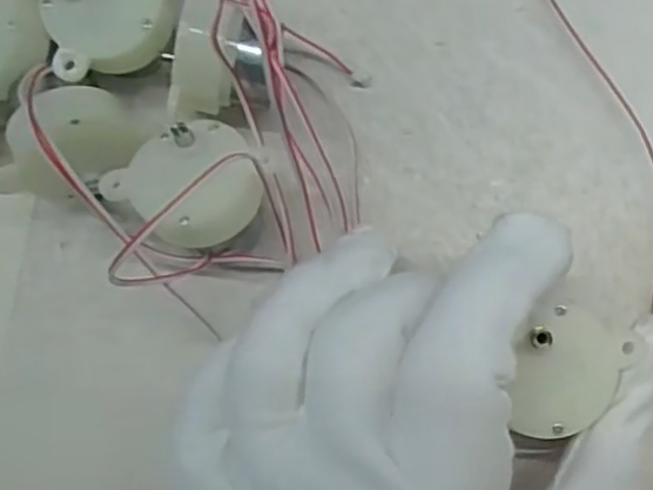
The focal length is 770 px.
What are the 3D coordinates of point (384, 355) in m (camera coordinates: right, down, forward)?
(0.013, 0.024, 0.163)

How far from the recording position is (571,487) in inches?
6.60

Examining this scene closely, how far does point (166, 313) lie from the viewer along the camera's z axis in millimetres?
222

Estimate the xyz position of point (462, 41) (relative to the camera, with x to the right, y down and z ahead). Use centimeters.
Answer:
(4.0, -5.8, 22.3)

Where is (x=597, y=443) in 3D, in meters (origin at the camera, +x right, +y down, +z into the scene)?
(0.064, 0.046, 0.170)

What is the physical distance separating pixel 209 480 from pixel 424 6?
5.65 inches

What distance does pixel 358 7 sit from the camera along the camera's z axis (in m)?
0.229

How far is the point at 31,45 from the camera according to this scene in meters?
0.215

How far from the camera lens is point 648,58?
212 millimetres

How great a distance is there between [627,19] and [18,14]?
16.5 centimetres

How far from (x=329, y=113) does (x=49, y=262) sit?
3.58 inches

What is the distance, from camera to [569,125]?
0.213 meters

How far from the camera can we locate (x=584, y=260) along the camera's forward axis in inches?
8.13

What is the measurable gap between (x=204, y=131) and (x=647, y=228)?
122 millimetres

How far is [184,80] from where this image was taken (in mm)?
206

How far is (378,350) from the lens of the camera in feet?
0.540
